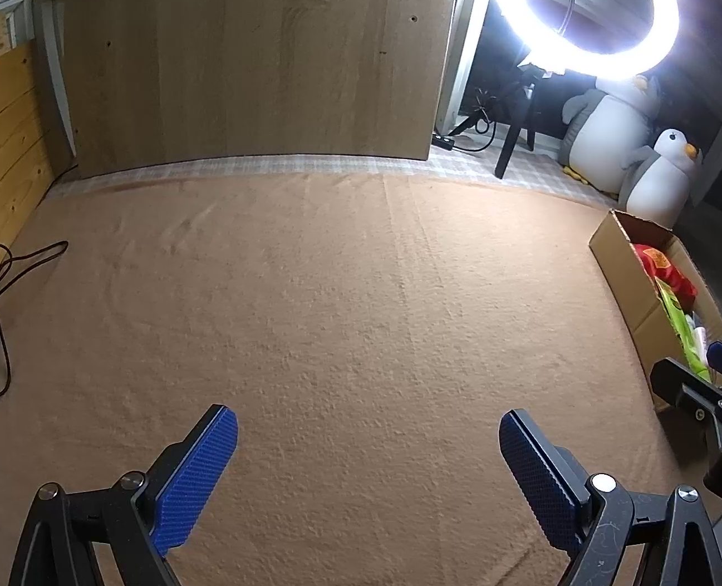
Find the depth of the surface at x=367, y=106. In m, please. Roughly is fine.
0.42 metres.
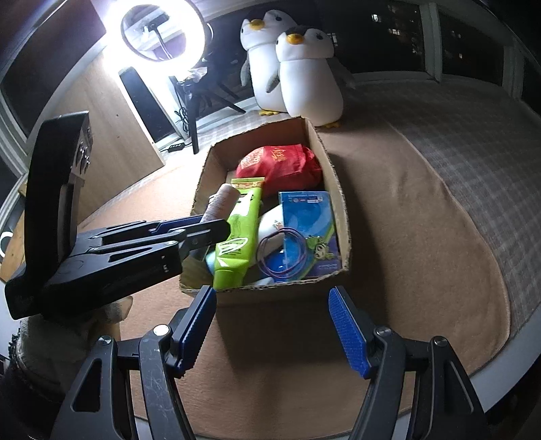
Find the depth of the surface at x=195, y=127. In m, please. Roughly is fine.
0.47 metres.
